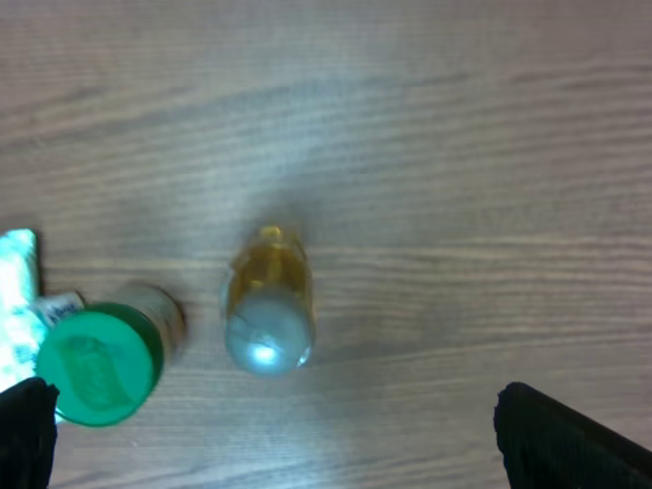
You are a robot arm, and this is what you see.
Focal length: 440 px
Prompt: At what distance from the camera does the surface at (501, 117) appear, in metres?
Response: 0.325 metres

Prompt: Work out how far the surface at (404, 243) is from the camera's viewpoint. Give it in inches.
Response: 12.8 inches

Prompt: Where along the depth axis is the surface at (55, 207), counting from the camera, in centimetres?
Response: 29.7 centimetres

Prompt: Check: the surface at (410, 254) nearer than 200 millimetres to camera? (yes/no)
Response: No

